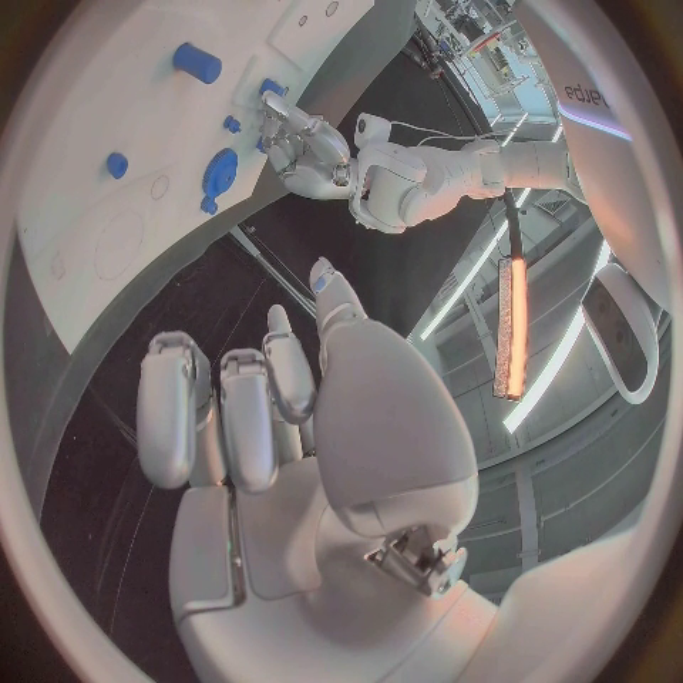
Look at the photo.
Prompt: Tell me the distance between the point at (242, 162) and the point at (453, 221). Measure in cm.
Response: 137.8 centimeters

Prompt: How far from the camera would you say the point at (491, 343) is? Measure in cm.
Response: 197.7 centimeters

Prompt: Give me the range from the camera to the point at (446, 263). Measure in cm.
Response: 125.9 centimeters

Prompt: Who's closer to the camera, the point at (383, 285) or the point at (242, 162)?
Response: the point at (242, 162)

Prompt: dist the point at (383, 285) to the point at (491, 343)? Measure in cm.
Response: 182.9 centimeters

